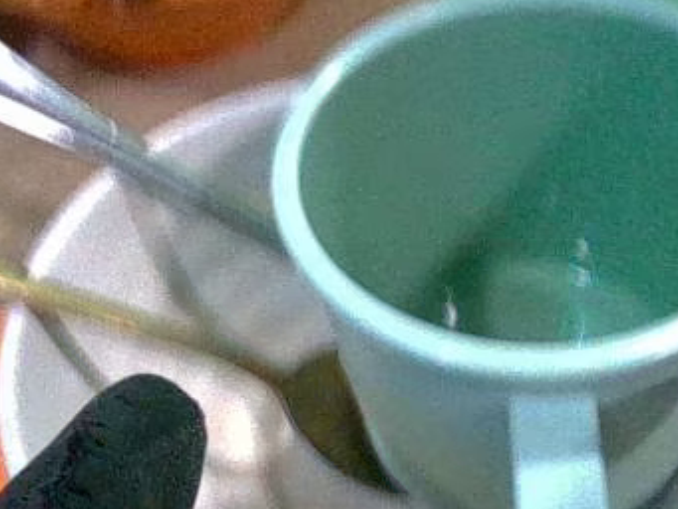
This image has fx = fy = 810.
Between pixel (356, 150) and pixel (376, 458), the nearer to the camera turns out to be pixel (356, 150).
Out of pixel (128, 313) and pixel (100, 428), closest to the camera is pixel (100, 428).
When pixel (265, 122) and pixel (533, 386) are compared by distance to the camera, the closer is pixel (533, 386).
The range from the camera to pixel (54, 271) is 16.3cm.
